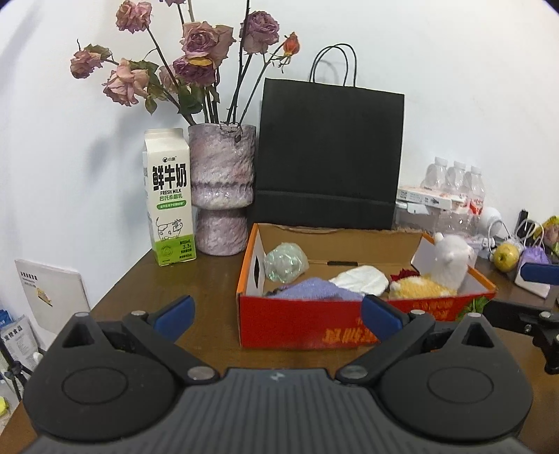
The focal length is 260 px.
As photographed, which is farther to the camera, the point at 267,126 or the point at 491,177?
the point at 491,177

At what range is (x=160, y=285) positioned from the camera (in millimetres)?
364

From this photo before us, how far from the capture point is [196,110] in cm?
38.8

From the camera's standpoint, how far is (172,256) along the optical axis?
0.426m

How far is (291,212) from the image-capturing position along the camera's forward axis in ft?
1.472

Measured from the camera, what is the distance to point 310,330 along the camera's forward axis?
0.246 m

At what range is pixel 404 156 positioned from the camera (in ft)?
1.714

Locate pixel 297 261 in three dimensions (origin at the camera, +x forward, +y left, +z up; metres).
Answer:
(0.381, -0.028, -0.042)

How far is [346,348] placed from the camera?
0.848 ft

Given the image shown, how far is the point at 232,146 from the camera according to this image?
40.7 centimetres

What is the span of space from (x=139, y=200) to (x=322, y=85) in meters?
0.472

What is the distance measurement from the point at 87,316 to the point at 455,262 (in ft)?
1.136

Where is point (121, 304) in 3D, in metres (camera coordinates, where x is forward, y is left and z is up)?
(0.305, 0.217, -0.100)

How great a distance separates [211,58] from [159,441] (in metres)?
0.389

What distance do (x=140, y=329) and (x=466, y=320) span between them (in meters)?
0.120

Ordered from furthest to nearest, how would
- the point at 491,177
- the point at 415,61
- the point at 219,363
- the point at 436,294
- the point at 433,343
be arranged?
the point at 491,177 > the point at 415,61 > the point at 436,294 > the point at 219,363 > the point at 433,343

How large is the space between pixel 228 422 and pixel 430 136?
25.41 inches

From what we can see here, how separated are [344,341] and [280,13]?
2.029 ft

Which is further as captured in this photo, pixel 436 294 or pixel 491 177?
pixel 491 177

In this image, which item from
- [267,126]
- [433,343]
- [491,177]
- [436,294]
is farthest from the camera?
[491,177]

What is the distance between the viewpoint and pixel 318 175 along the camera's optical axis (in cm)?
43.3

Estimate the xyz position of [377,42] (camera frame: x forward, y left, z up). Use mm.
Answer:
(435, -220, 425)

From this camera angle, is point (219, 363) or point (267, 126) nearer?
point (219, 363)
